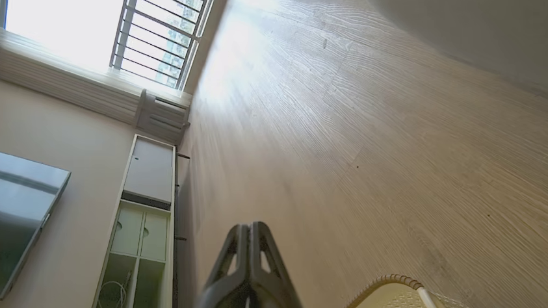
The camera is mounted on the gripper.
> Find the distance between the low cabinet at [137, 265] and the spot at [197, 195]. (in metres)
0.701 metres
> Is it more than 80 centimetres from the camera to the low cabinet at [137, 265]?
yep
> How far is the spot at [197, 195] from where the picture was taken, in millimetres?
2133 millimetres
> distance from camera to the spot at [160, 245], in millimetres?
1693 millimetres
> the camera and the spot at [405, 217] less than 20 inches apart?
nope
